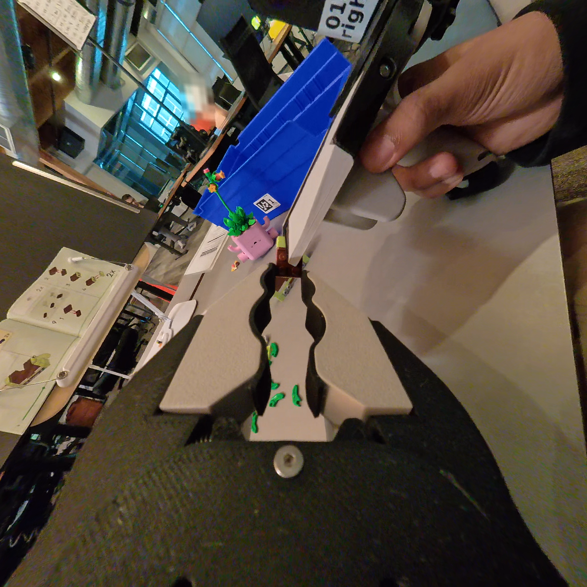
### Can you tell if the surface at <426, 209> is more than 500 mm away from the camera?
No

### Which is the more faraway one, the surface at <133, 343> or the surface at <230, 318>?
The surface at <133, 343> is the more distant one.

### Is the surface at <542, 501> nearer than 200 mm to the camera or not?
Yes

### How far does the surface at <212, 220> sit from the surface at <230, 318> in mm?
I get 440 mm.

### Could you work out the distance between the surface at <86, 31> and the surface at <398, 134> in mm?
It's about 2564 mm.

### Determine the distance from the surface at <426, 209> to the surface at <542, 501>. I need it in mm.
Estimated: 196 mm.

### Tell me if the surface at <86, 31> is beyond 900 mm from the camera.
Yes

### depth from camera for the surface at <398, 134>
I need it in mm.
I'd say 126 mm.

